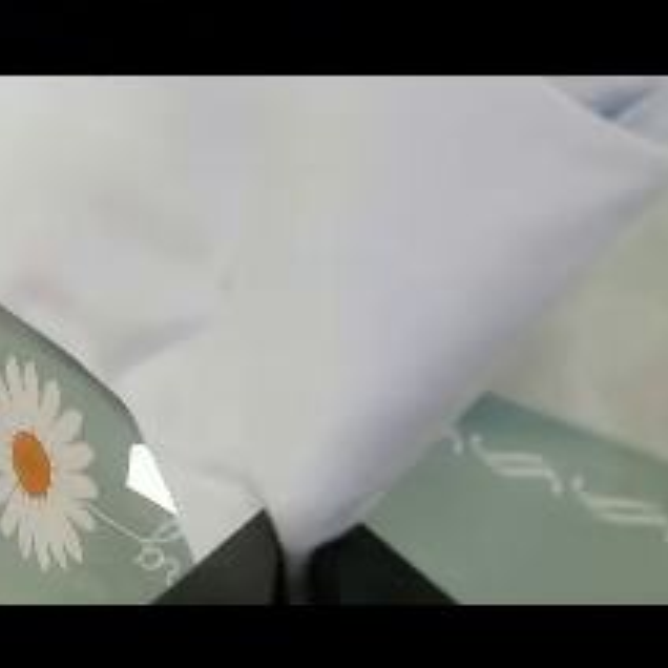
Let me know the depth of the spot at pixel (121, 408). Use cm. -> 36.5
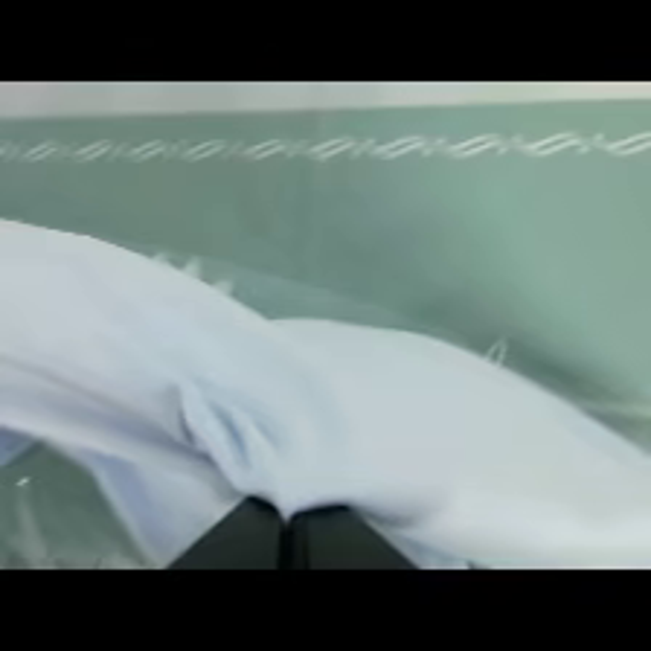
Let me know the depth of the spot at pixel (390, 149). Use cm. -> 33.3
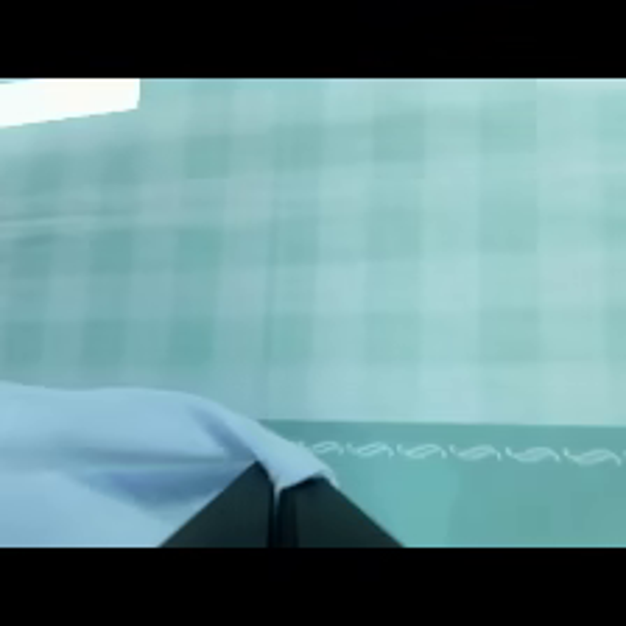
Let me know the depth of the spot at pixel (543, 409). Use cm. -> 42.2
